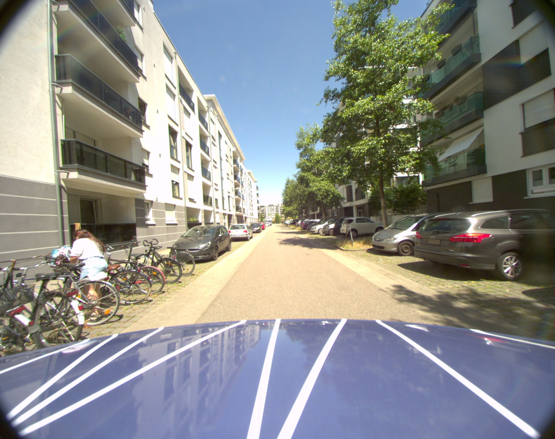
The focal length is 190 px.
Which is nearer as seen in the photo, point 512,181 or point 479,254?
point 479,254

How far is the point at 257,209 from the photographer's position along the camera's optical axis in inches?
2926

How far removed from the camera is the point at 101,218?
9576 millimetres

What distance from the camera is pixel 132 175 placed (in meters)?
9.79

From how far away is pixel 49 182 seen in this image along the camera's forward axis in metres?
6.22

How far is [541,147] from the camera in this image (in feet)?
25.9

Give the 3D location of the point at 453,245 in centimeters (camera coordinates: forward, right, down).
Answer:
(437, 392, 52)

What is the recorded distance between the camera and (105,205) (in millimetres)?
9793

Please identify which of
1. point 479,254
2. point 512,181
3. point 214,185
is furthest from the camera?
point 214,185

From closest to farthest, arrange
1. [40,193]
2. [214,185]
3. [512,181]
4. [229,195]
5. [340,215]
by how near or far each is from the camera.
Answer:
[40,193], [512,181], [214,185], [229,195], [340,215]

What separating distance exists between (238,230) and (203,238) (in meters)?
7.04

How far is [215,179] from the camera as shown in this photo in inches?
938

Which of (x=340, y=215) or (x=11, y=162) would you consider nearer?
(x=11, y=162)

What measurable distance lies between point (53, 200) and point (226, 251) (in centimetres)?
645

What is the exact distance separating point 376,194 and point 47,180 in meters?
23.5

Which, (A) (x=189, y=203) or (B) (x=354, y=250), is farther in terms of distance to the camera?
(A) (x=189, y=203)

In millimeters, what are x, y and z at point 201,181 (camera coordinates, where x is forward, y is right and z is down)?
(19076, -7550, -3966)

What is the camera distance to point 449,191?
12.1 m

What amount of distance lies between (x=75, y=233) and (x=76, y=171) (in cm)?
215

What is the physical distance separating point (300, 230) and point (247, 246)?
17.7 metres

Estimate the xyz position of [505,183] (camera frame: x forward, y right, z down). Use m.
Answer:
(9.20, 10.71, -1.80)

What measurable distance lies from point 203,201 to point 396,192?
1808 centimetres

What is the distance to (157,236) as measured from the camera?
1161cm
